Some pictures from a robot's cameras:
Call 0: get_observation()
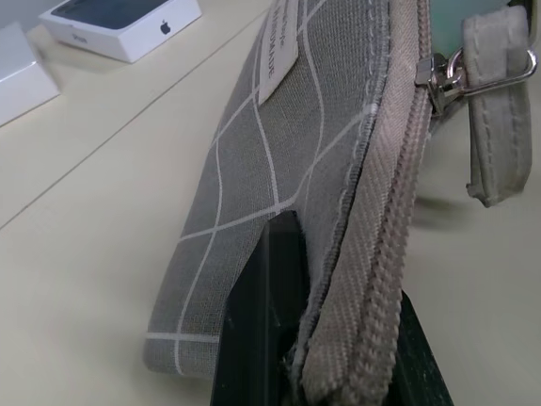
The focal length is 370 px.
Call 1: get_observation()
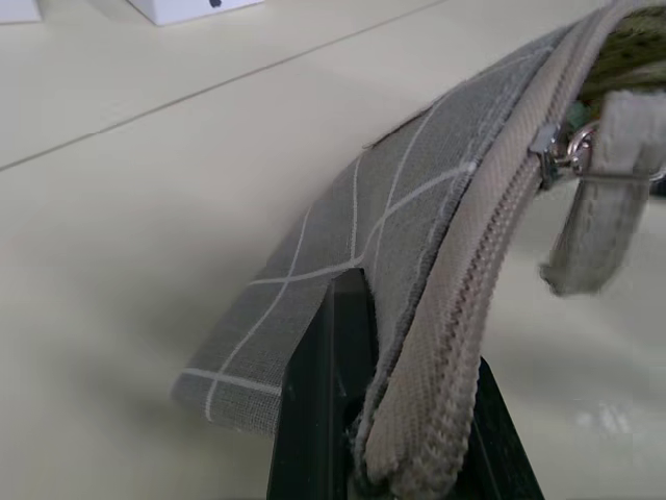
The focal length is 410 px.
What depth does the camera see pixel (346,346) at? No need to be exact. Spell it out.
Seven centimetres.
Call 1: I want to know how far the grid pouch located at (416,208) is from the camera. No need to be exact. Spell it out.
Eight centimetres.
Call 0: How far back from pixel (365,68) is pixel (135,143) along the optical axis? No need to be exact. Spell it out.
Seventeen centimetres.
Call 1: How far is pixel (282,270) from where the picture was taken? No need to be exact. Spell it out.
Fifteen centimetres.
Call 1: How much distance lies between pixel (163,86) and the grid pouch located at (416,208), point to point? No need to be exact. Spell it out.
Twenty-two centimetres.
